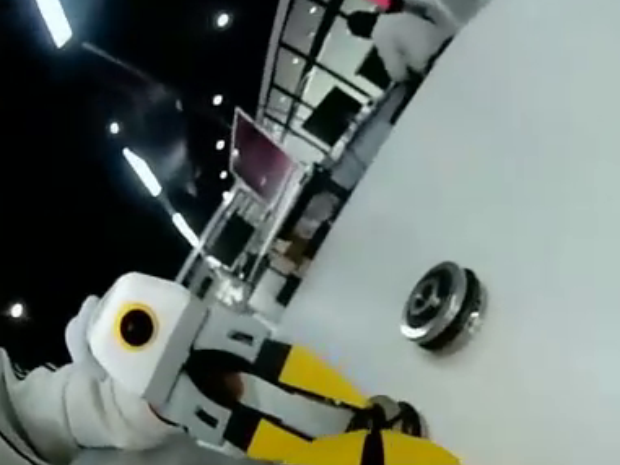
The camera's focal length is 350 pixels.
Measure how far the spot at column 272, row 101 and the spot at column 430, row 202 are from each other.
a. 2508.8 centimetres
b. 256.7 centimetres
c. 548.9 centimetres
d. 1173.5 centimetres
c

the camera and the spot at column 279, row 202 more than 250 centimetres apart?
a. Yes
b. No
b

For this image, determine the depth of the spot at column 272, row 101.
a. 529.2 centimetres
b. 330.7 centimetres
a

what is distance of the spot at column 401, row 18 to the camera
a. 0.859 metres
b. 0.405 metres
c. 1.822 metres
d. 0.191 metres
c

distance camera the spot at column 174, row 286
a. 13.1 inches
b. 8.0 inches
b

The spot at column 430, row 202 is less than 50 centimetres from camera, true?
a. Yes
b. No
a

